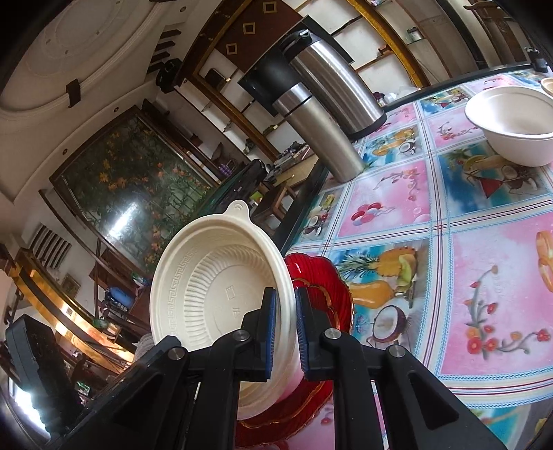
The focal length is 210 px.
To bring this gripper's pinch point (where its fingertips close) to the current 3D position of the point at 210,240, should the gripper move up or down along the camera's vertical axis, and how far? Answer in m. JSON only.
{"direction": "up", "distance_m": 0.035}

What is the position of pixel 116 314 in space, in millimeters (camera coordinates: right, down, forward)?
(-1190, 551, 1118)

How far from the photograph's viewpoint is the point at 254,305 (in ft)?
0.55

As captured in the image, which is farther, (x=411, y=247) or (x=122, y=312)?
(x=122, y=312)

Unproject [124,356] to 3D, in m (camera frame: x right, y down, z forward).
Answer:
(-2.065, 1.553, 1.897)

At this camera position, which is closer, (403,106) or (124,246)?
(403,106)

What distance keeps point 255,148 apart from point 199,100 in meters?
1.20

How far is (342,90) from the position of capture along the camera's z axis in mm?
395

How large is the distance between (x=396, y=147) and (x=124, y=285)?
3048mm

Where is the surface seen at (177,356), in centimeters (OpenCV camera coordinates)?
(-3.9, 4.4, 6.4)

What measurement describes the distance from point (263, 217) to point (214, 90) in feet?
7.43

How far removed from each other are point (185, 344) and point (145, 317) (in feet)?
8.82

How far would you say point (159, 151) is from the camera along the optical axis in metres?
2.81

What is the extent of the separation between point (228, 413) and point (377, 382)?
0.06 meters

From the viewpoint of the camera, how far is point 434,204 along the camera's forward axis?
0.19 meters

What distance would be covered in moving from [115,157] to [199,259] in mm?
3417

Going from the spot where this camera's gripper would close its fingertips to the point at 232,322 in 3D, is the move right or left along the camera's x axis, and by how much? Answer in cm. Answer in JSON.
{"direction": "left", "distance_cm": 4.5}

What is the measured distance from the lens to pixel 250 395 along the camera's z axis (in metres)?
0.10

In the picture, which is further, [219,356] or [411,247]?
[411,247]

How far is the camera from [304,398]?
0.395 ft

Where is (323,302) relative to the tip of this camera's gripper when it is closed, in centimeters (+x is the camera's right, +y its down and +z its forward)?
(3.6, 2.1, 5.4)

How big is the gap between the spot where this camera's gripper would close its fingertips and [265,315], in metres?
0.04

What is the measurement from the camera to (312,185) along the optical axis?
1.504ft

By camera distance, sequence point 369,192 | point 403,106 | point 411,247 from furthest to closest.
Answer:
point 403,106
point 369,192
point 411,247

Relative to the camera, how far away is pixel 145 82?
7.216 ft

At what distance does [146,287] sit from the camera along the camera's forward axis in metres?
2.29

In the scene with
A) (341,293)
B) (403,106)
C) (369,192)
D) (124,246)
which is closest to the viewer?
(341,293)
